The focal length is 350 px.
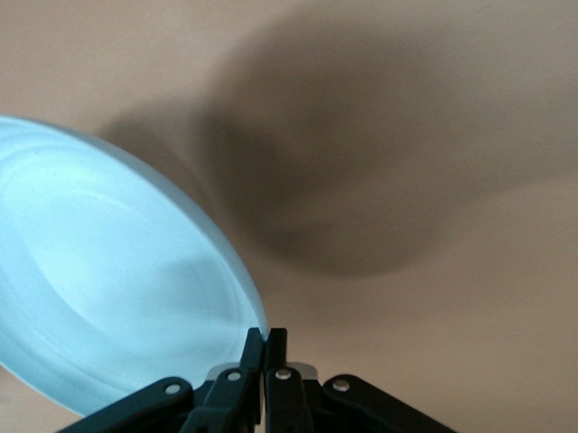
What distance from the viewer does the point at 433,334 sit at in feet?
1.01

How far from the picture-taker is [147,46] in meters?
0.25

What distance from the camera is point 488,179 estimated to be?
0.752ft

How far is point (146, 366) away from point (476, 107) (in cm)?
24.4

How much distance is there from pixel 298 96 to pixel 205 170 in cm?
10.2

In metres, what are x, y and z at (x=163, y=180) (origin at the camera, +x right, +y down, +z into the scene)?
(-0.051, -0.015, 0.138)

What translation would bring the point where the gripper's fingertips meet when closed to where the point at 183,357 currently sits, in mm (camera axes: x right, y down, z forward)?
(-46, 14, 20)

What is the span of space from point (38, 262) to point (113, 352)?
0.06 metres

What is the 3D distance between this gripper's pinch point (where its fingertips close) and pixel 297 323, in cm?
19.2

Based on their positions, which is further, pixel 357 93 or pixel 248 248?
pixel 248 248

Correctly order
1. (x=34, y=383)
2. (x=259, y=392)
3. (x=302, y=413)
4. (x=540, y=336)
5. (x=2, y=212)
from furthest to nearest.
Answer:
(x=540, y=336) > (x=34, y=383) > (x=2, y=212) > (x=259, y=392) > (x=302, y=413)

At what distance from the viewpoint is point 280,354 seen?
13.4cm

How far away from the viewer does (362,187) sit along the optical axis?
257 mm

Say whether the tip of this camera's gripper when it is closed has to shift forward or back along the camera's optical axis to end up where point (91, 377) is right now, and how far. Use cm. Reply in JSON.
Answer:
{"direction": "forward", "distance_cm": 3.4}

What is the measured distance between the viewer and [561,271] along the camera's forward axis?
0.807 feet

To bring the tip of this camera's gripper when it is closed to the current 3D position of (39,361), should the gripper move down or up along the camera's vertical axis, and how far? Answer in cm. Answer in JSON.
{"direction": "down", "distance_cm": 2.1}

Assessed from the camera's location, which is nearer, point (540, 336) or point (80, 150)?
point (80, 150)

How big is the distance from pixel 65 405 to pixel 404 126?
26.3 centimetres

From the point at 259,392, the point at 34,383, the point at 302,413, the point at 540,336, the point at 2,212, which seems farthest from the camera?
the point at 540,336

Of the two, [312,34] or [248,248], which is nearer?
[312,34]

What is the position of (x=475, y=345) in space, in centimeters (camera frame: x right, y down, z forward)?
(16.0, 11.1, 30.1)

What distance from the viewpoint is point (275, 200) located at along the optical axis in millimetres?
284

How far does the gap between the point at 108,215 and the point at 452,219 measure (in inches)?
8.62

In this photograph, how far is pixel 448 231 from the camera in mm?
255

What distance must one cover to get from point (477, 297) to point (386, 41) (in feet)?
0.67

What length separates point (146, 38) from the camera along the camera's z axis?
0.25 metres

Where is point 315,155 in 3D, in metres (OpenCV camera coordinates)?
(0.018, -0.045, 0.254)
